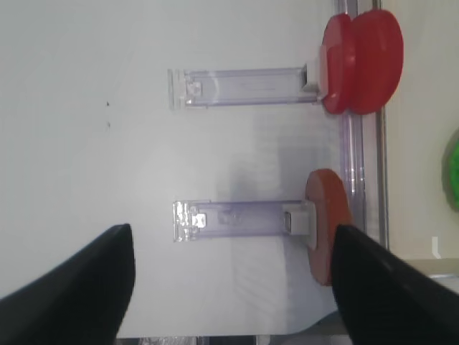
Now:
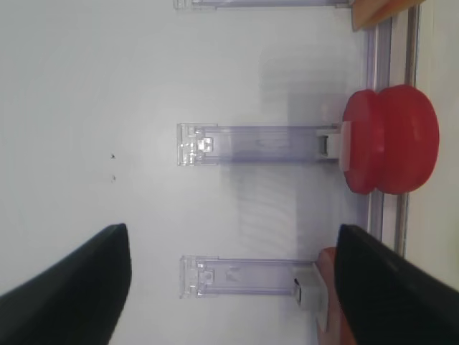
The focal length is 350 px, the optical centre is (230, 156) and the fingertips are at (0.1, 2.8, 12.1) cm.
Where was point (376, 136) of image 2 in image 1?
[348, 51]
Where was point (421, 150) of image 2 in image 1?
[388, 60]
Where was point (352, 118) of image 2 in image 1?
[328, 45]
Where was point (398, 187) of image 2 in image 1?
[370, 104]
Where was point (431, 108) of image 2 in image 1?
[395, 22]
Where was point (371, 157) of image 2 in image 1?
[344, 69]
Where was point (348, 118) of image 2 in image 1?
[324, 44]
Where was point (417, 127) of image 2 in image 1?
[384, 40]
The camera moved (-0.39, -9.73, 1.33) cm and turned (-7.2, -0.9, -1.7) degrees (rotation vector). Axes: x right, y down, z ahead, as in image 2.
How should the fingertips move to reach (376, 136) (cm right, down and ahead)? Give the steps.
Same point in image 1: (348, 51)
Lens distortion: small
Without the rotation = (348, 51) rotated by (7.2, 0.9, 1.7) degrees = (364, 4)
Disparity in y = 4 - 136 = -132 px
Pixels from centre = 4 - 156 = -152 px
Depth = (focal length · move down - pixels from centre · move ahead) / disparity = (350 · (-9.73) - (-152) · 1.33) / (-132) = (-3405.5 - (-202.16)) / (-132) = -3203.34 / (-132) = 24.3 cm
Right of the camera = (x - centre x) · depth / focal length = (376 - 230) · 24.3 / 350 = 10.1 cm
Down from the camera = (y - centre y) · depth / focal length = (136 - 156) · 24.3 / 350 = -1.4 cm
From the fingertips = (right, down, depth) - fingertips = (10.1, -1.4, 24.3) - (0.1, 2.8, 12.1) = (10.0, -4.2, 12.2) cm
Between the fingers? no
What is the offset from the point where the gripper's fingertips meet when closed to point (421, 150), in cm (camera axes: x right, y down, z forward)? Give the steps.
Same point in image 1: (388, 60)
Lens distortion: small
Without the rotation = (388, 60) rotated by (7.2, 0.9, 1.7) degrees = (405, 15)
Disparity in y = 15 - 150 = -135 px
Pixels from centre = 15 - 156 = -141 px
Depth = (focal length · move down - pixels from centre · move ahead) / disparity = (350 · (-9.73) - (-141) · 1.33) / (-135) = (-3405.5 - (-187.53)) / (-135) = -3217.97 / (-135) = 23.8 cm
Right of the camera = (x - centre x) · depth / focal length = (421 - 230) · 23.8 / 350 = 13.0 cm
Down from the camera = (y - centre y) · depth / focal length = (150 - 156) · 23.8 / 350 = -0.4 cm
From the fingertips = (right, down, depth) - fingertips = (13.0, -0.4, 23.8) - (0.1, 2.8, 12.1) = (12.9, -3.2, 11.7) cm
Between the fingers? no
